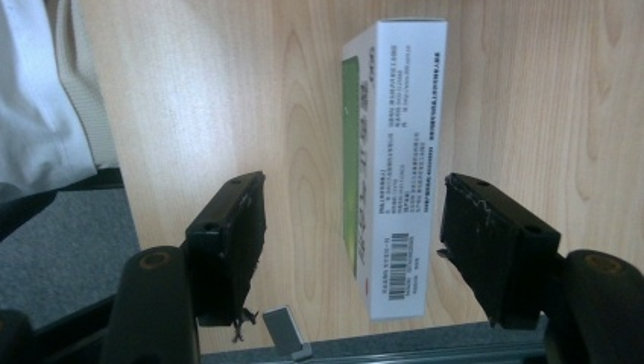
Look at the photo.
lens-to-small carton located at <395, 163> distance: 0.134 m
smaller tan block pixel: smaller tan block not visible
